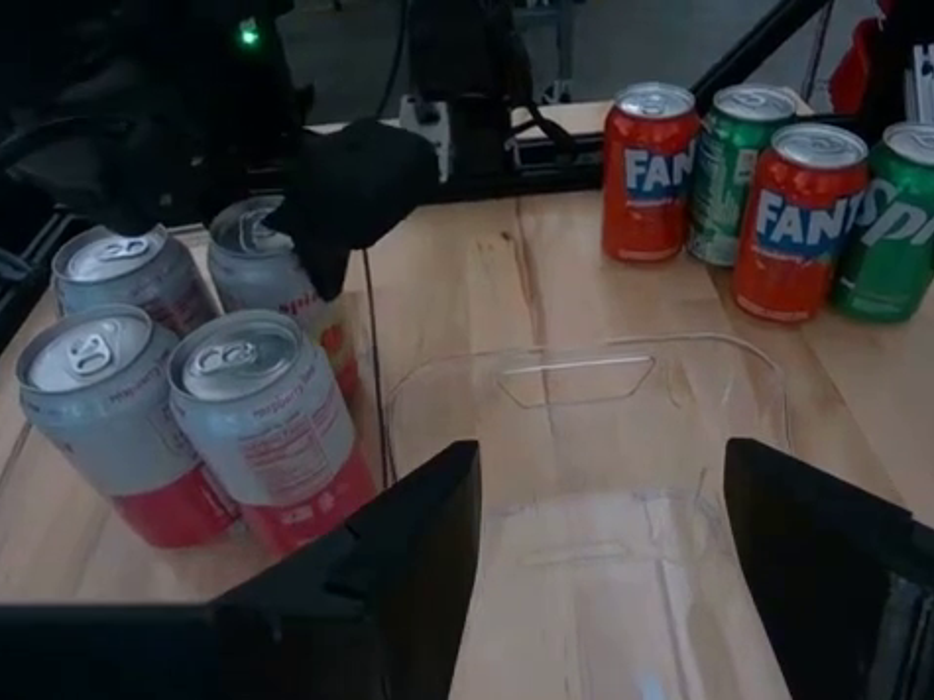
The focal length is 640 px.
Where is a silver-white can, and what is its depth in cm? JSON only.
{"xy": [93, 382], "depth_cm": 26.9}
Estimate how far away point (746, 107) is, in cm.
41.8
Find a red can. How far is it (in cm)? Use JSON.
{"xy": [653, 118], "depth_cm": 41.8}
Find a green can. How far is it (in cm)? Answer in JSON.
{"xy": [923, 158], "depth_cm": 36.5}
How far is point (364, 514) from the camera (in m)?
0.077
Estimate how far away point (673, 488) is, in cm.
35.9
